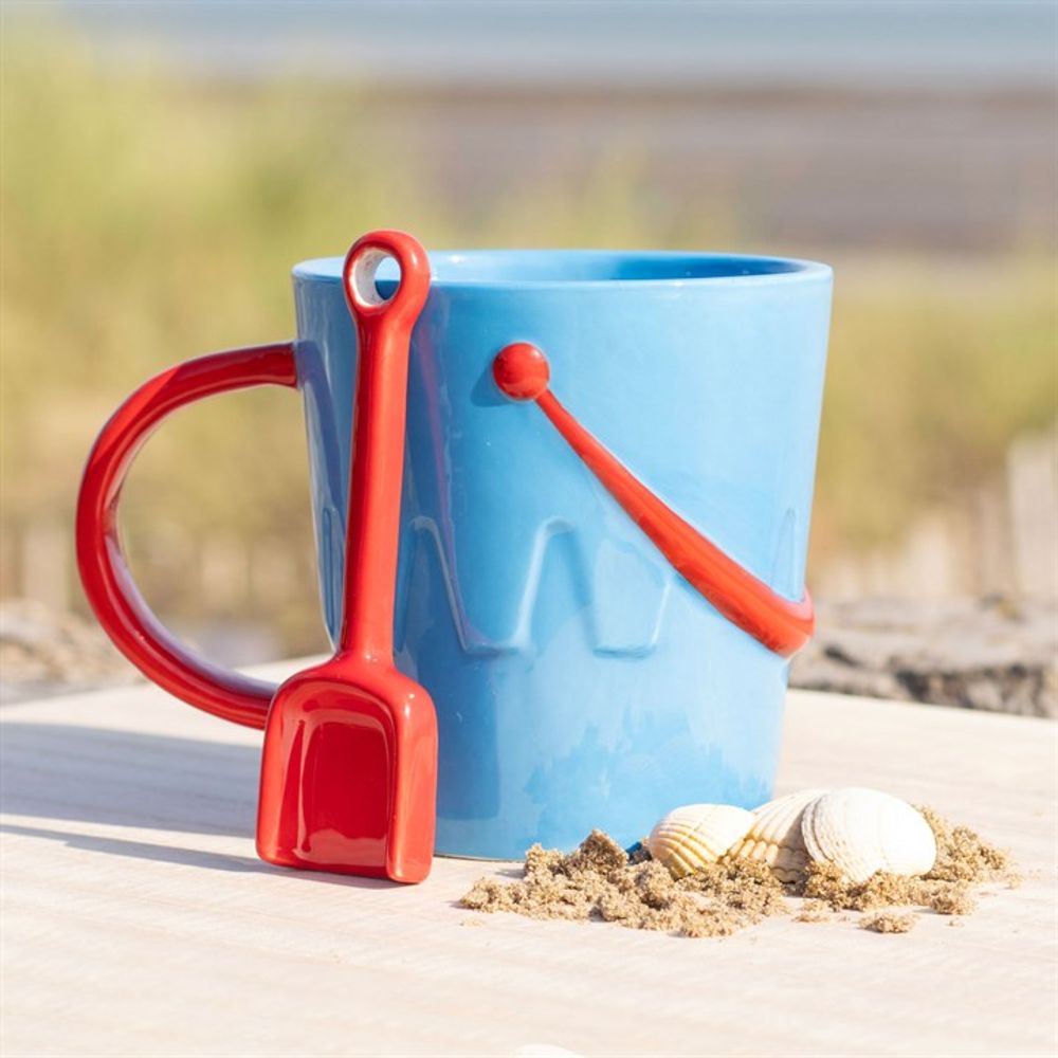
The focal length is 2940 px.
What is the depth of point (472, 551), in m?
0.504
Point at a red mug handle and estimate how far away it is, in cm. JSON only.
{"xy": [108, 545], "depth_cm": 54.4}
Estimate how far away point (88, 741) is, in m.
0.604
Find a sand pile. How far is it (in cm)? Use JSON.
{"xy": [735, 889], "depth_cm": 49.4}
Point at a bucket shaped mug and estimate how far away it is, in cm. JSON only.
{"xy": [549, 526], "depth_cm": 50.1}
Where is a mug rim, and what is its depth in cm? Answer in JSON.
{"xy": [597, 256], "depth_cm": 57.9}
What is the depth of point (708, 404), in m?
0.503
